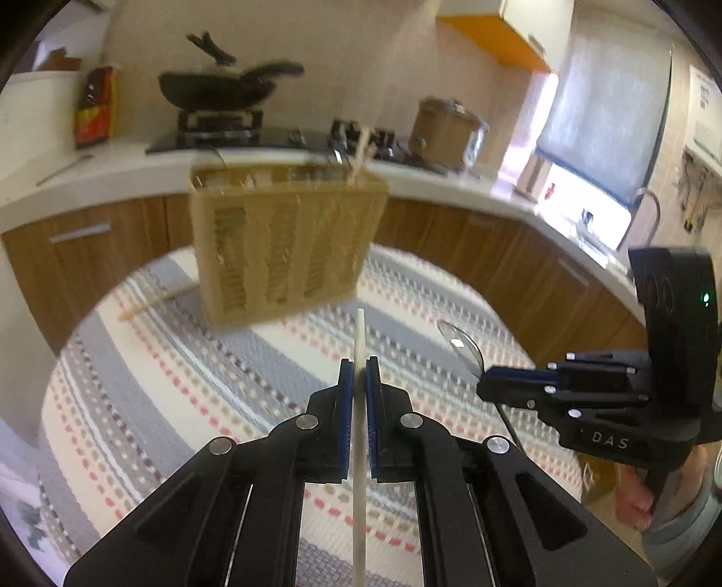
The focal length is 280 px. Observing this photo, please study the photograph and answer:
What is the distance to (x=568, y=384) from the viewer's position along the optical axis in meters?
0.144

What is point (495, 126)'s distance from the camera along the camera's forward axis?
113.0 cm

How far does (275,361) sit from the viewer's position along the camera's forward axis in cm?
24.5

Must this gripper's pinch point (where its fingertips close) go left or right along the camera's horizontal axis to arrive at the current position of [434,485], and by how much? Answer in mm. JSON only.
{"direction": "right", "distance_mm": 18}

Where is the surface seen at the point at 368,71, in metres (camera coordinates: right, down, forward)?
(0.029, -0.874, 0.800)

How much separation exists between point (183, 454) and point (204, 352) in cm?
10.1

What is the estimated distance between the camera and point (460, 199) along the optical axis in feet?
2.086

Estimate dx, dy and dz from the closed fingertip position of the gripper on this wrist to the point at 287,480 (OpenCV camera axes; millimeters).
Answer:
(-18, 10, -75)

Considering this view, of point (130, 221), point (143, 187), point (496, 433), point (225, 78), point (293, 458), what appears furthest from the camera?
point (225, 78)

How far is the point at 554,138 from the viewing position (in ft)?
3.444

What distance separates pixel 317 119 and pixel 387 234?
612 mm

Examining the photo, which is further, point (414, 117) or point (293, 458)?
point (414, 117)

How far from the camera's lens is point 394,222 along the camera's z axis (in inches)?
24.22

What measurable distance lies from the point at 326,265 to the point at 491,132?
1.430 m

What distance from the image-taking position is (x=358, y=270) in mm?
319

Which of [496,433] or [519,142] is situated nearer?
[496,433]

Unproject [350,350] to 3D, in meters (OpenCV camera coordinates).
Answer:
(-0.010, 0.051, 0.278)

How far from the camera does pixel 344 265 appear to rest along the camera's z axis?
0.964ft

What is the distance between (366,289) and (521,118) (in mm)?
1379

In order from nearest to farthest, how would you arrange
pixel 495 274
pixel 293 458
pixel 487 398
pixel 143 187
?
1. pixel 293 458
2. pixel 487 398
3. pixel 143 187
4. pixel 495 274

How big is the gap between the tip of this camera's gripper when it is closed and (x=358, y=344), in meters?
0.014

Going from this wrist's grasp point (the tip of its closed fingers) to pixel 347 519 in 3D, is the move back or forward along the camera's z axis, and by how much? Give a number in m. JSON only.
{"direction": "forward", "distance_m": 0.023}

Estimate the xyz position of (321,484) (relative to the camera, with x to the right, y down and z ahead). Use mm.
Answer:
(-30, 136, 171)

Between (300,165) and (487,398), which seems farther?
(300,165)

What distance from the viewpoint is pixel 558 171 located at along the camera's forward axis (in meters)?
1.145

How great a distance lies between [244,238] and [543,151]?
1.637 m

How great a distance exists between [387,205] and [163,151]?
464 millimetres
